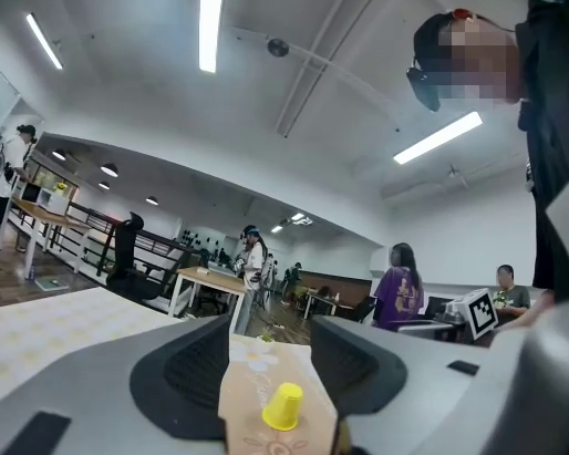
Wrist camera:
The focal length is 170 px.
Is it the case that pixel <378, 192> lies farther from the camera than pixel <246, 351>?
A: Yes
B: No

A

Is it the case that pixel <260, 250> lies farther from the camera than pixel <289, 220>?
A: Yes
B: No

B

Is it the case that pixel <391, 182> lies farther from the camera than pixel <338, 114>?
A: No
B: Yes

B

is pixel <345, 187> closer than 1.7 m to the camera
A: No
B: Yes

A

